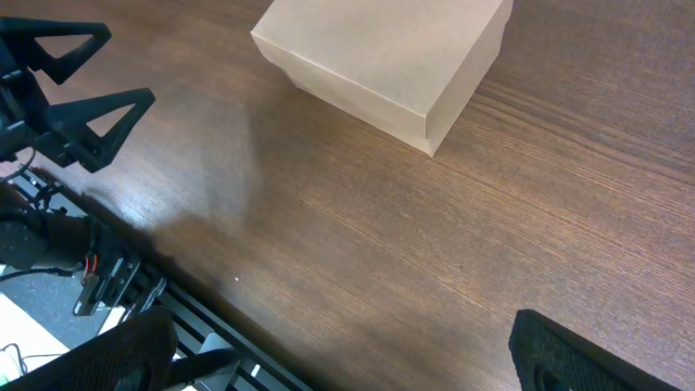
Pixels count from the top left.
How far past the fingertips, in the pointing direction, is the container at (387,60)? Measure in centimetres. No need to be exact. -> 24 centimetres.
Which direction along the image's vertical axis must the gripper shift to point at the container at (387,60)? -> Up.
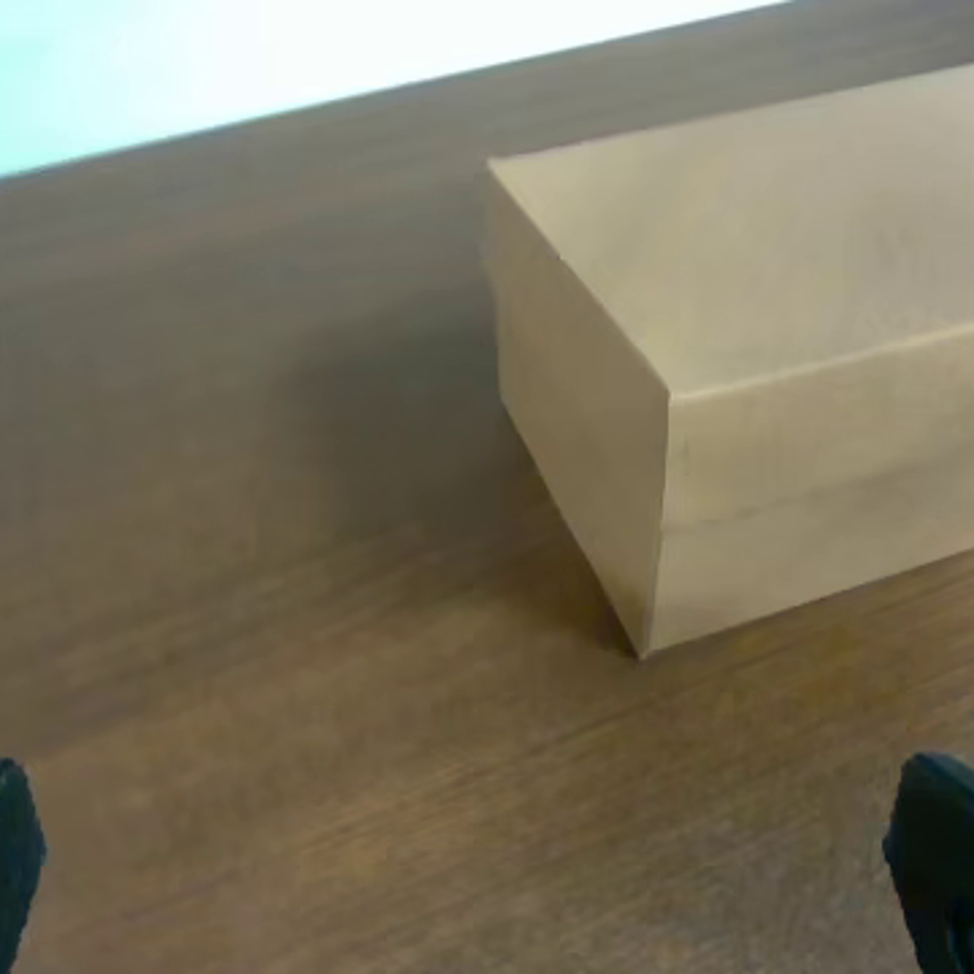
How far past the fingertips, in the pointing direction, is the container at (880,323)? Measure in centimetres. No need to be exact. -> 13 centimetres.
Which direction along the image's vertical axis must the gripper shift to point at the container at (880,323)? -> Up.
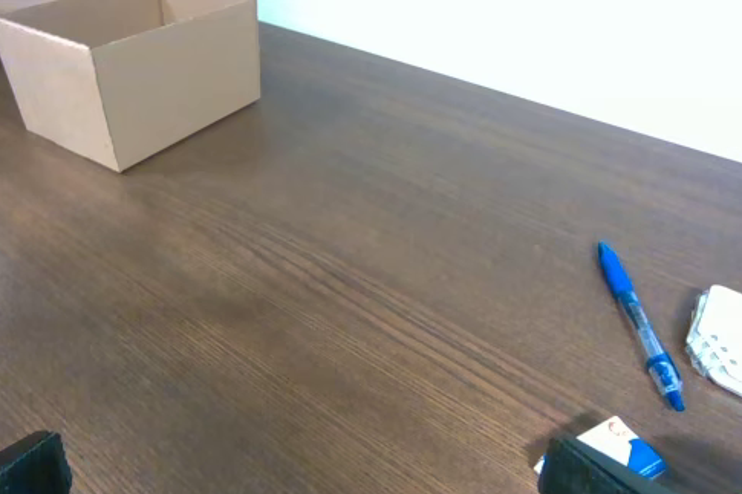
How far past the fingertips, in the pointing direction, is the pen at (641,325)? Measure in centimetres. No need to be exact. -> 20 centimetres.
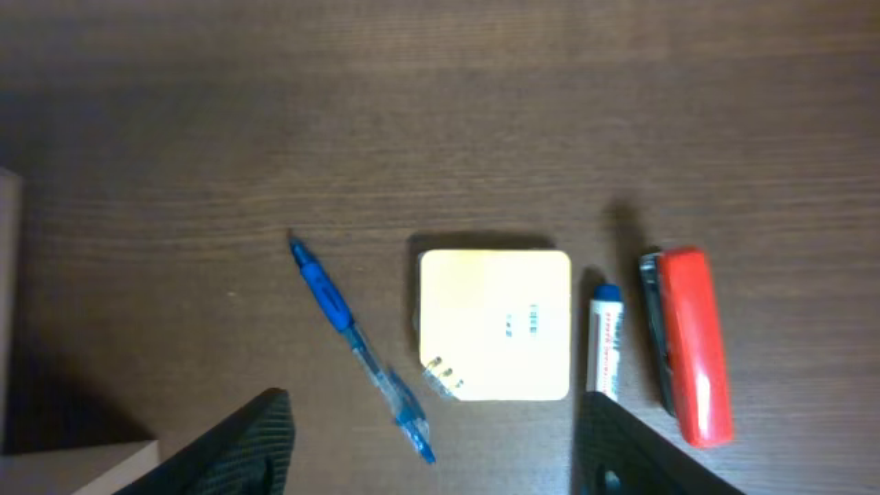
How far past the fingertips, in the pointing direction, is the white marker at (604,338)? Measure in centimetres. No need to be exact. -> 13 centimetres.
